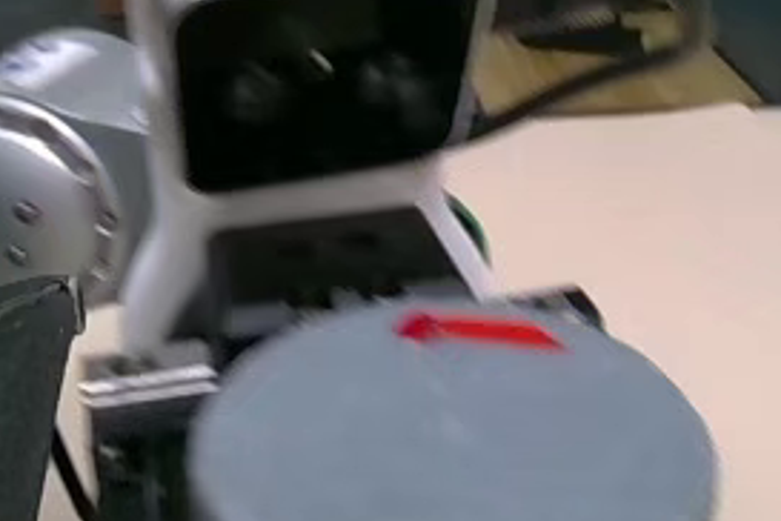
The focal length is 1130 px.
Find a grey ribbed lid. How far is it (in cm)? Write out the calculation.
Location: (436, 516)
Opposite edges: (194, 512), (714, 487)
Span in the image = √((714 - 194)² + (512 - 487)²) = 521 px
True span ≈ 4.3 cm
Distance = focal length × true span / span in the image = 1130 × 4.3 / 521 = 9.3 cm
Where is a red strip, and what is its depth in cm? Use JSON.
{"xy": [419, 327], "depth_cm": 10.9}
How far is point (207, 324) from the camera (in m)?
0.172
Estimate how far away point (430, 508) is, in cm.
8.7
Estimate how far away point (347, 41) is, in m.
0.149
